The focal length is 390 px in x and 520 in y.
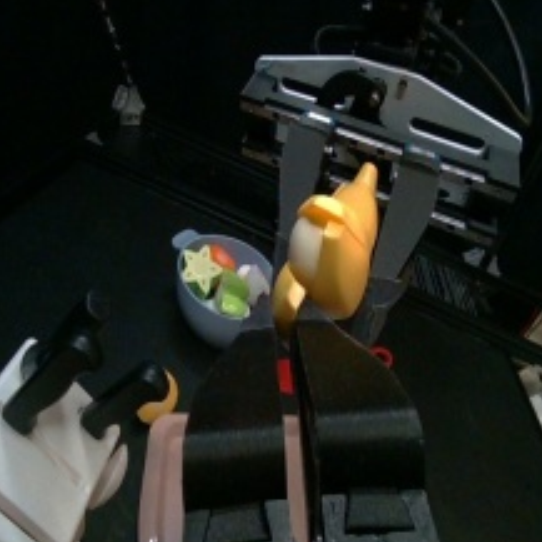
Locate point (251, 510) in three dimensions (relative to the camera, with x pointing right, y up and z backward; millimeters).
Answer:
(-4, -32, -70)

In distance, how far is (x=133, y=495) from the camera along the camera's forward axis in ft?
0.973

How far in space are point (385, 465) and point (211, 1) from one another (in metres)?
0.747

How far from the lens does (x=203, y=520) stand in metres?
0.070

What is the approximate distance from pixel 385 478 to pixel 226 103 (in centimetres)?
75.8

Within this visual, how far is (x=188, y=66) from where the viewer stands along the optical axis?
0.749m

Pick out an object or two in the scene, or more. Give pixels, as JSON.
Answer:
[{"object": "banana", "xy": [328, 241]}]

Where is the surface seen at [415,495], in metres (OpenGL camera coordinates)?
(0.027, -0.031, -0.072)

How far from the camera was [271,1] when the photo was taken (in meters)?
0.682

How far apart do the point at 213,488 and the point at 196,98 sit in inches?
30.20

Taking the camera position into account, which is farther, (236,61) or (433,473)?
(236,61)

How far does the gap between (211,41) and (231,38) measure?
0.038 metres

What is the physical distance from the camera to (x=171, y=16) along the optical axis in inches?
28.02

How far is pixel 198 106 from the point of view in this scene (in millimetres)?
774

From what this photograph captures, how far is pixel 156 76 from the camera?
748 millimetres

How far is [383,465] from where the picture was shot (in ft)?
0.234
